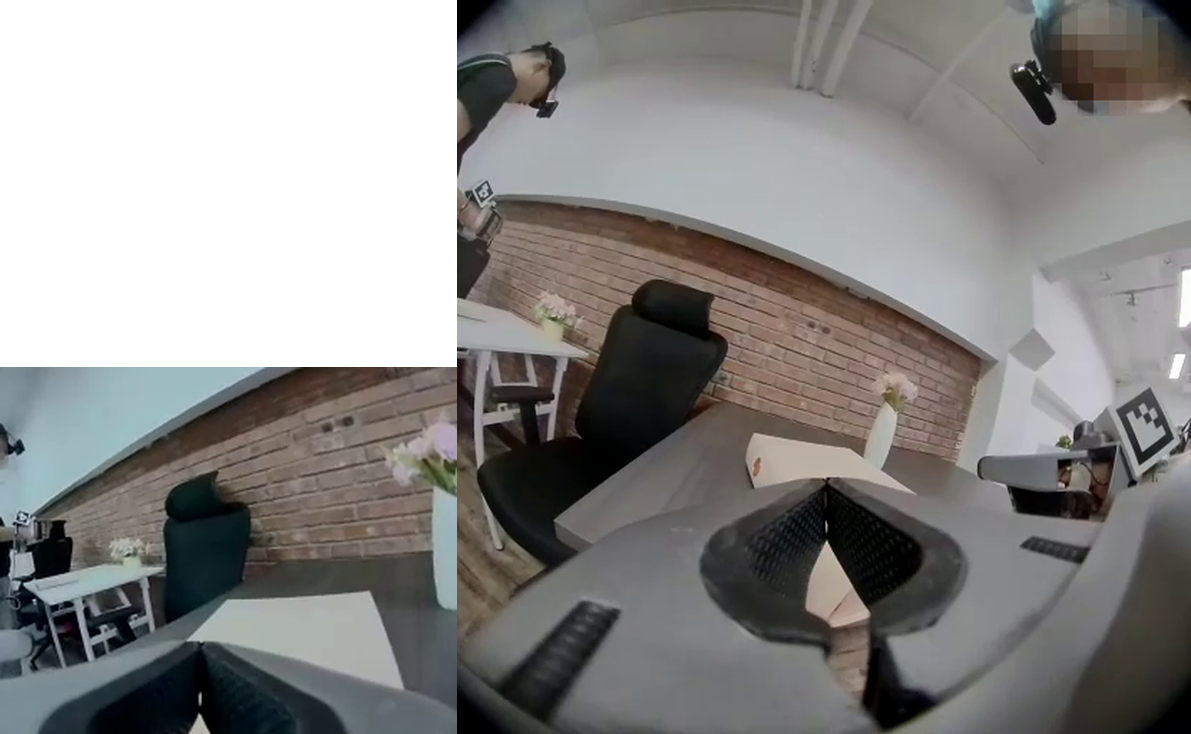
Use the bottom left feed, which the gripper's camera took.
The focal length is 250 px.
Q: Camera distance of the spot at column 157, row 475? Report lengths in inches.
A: 51.6 inches.
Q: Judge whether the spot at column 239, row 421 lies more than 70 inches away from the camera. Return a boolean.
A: False
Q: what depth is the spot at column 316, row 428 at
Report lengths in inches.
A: 30.9 inches.
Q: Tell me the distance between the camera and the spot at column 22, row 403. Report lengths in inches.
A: 100.4 inches.
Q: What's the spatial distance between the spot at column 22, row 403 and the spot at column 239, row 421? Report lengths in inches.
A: 146.0 inches.
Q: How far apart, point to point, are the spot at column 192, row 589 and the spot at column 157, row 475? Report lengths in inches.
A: 26.2 inches.
